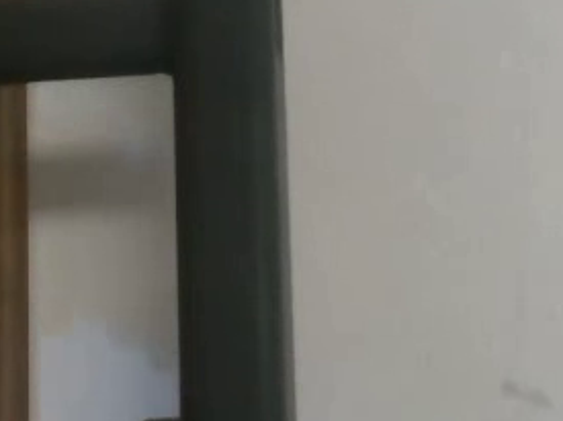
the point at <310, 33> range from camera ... 24.5 centimetres
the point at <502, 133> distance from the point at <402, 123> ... 1.9 centimetres
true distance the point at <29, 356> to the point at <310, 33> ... 8.4 centimetres
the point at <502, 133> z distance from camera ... 23.7 centimetres
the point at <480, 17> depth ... 24.1 centimetres
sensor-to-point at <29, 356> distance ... 24.1 centimetres
